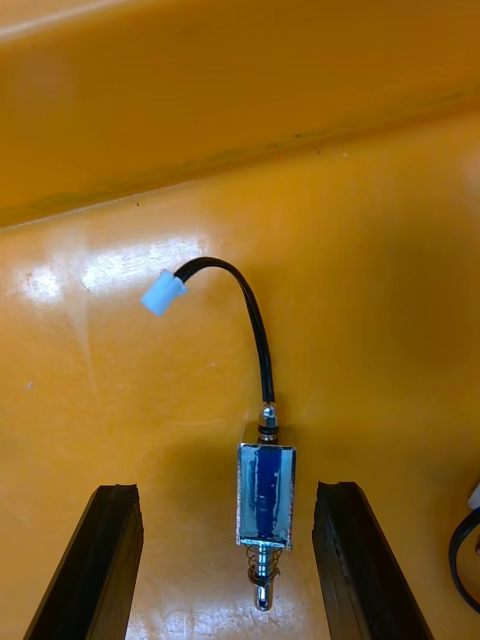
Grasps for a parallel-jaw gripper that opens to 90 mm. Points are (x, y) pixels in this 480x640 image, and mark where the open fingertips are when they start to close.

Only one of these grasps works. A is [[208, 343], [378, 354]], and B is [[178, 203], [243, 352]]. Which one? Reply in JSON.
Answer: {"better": "B", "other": "finger_hits_object"}

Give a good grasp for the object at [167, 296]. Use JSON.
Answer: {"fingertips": [[204, 356], [243, 224]]}

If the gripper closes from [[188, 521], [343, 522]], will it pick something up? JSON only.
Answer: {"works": true}

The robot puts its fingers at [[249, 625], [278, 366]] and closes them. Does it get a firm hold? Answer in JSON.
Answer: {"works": true}

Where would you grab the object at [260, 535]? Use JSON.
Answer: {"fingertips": [[201, 496], [328, 505]]}

